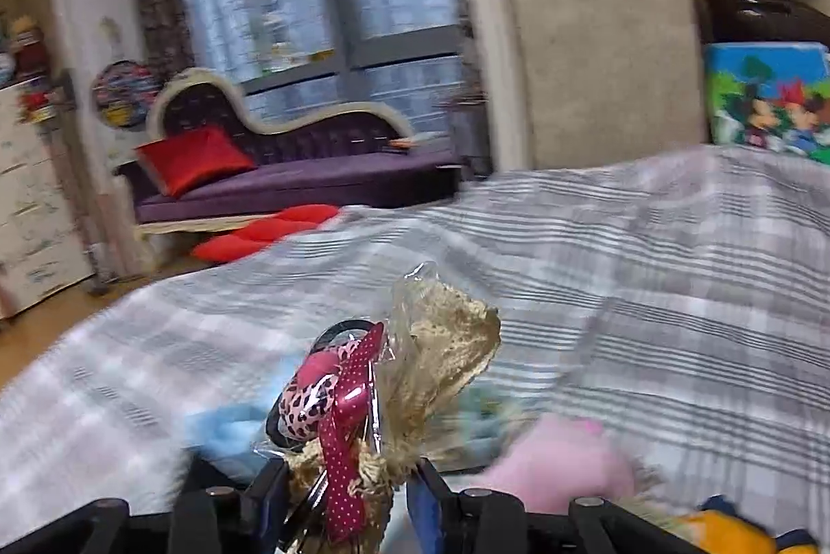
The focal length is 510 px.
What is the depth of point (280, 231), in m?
1.247
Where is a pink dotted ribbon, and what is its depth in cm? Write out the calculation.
Location: (346, 414)
Edge pixels: (335, 542), (354, 347)
Size in the image = sqrt((354 - 335)^2 + (542 - 347)^2) = 196 px
Actual size: about 5.2 cm
Distance = focal length * actual size / size in the image = 510 * 5.2 / 196 = 13.5 cm
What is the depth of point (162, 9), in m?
2.115
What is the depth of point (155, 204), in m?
1.980
